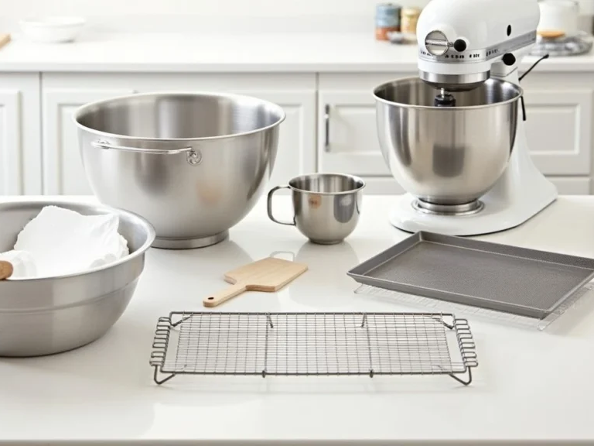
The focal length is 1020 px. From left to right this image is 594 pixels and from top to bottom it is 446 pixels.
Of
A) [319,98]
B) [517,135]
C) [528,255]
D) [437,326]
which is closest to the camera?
[437,326]

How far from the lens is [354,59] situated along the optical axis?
313 cm

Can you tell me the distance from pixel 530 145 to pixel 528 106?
12 centimetres

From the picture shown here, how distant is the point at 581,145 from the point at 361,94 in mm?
702

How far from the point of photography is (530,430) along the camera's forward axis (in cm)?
102

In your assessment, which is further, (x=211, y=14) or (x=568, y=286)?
(x=211, y=14)

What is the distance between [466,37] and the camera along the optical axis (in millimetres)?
1559

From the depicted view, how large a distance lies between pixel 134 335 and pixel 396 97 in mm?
794

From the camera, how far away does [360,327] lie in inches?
49.4

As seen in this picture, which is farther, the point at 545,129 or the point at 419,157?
the point at 545,129

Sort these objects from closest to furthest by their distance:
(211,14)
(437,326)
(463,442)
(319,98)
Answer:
(463,442) → (437,326) → (319,98) → (211,14)

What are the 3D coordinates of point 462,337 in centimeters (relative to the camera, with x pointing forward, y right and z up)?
(124, 20, -14)

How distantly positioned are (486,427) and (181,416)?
31 cm

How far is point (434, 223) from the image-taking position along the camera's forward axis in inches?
65.9

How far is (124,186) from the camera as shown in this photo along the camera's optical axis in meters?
1.50

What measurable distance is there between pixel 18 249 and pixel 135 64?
1.79 m

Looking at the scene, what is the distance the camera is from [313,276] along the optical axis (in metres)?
1.45

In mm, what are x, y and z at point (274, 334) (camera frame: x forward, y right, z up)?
(1235, -28, -135)

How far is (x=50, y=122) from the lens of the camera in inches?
123

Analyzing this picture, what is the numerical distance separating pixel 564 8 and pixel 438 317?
2295mm

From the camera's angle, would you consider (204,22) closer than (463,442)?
No

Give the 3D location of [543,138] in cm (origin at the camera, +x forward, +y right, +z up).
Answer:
(318, 76, 26)

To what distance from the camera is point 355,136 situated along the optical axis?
124 inches
